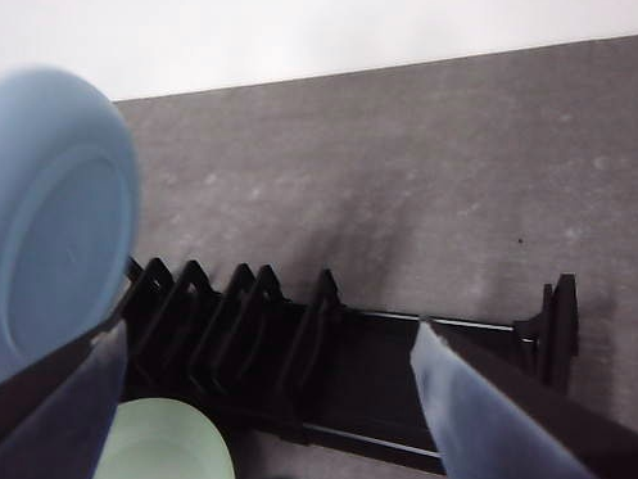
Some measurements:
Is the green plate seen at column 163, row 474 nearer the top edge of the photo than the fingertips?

no

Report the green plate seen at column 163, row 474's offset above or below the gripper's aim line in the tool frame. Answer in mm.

286 down

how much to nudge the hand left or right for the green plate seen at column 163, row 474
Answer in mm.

86 left

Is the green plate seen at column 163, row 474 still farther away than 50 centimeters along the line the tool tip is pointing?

no

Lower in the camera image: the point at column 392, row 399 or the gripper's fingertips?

the point at column 392, row 399

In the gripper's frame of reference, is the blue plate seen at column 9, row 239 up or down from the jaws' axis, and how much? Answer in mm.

42 down

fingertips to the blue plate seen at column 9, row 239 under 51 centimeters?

yes

